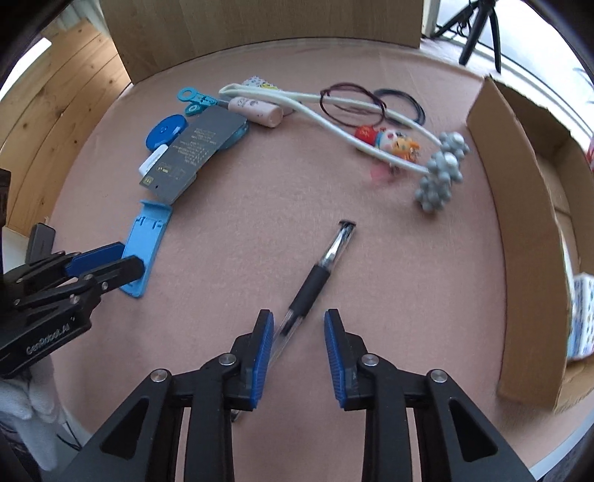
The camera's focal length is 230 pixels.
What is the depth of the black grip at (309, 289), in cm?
13.8
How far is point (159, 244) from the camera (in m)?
0.168
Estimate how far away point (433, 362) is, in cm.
12.2
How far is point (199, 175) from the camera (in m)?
0.180
